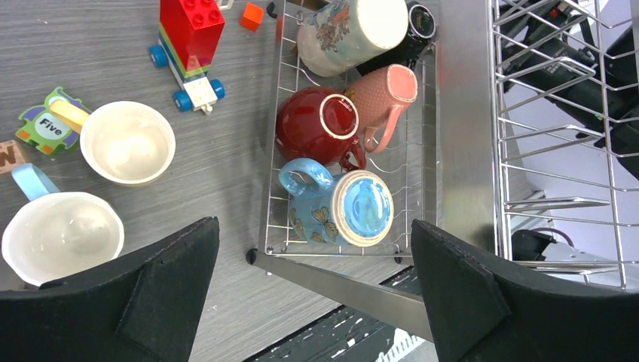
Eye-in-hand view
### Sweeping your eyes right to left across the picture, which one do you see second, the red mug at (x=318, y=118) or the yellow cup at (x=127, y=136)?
the yellow cup

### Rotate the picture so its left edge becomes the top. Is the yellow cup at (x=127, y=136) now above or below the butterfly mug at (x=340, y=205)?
above

